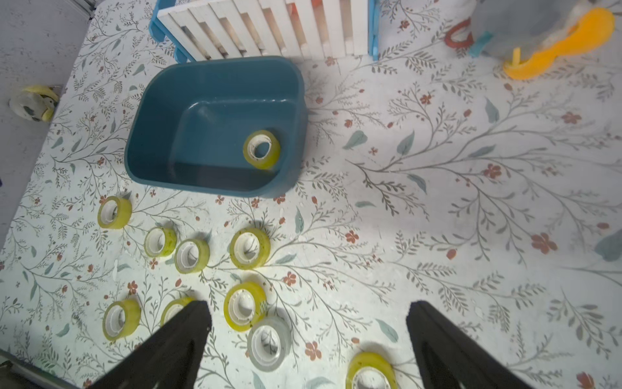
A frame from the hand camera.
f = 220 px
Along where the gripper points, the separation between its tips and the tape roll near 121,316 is 0.140 meters.
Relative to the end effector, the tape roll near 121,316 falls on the left.
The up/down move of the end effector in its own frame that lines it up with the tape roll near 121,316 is 0.204 meters down.
